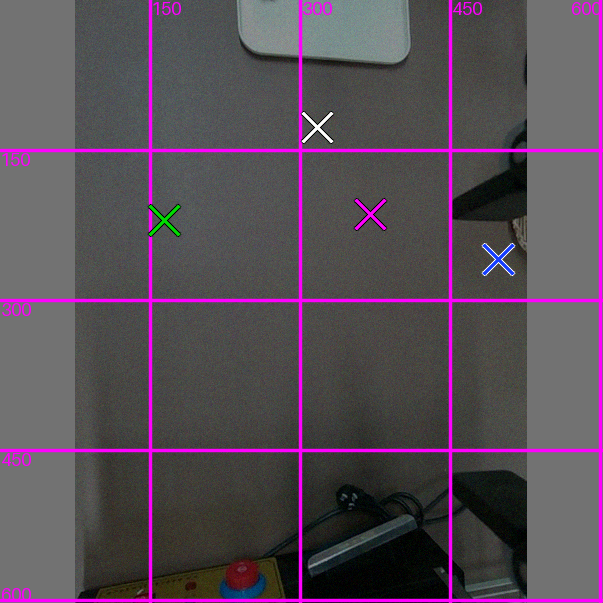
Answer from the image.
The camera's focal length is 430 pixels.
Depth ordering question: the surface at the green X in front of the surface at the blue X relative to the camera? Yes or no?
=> yes
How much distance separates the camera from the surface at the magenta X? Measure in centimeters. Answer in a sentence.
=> The camera sees the surface at the magenta X at a depth of 63.6 centimetres.
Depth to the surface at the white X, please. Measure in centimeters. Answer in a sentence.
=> The distance from the camera to the surface at the white X comes out to 62.3 centimetres.
